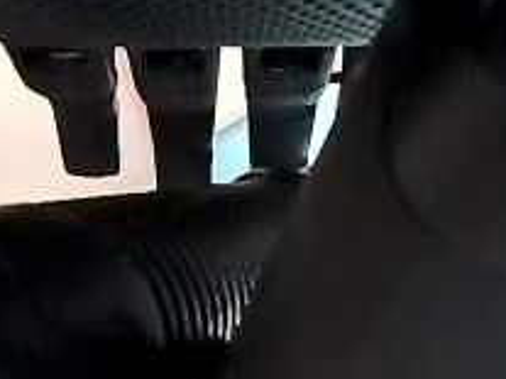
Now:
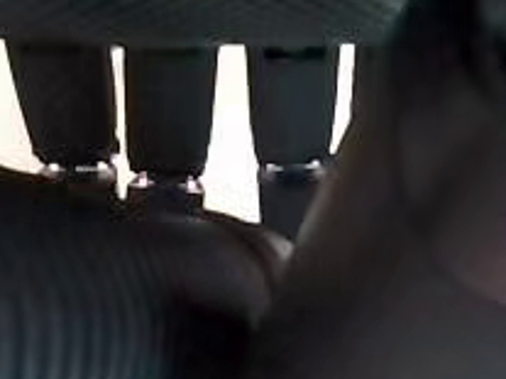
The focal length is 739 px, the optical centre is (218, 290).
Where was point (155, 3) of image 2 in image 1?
on the gripper
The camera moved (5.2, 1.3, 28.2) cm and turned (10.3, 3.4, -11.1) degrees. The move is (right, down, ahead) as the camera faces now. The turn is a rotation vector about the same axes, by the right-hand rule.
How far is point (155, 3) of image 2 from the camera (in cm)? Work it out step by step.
Same point in image 1: it moves with the camera, so can't triangulate
Depth ~ 7.8 cm
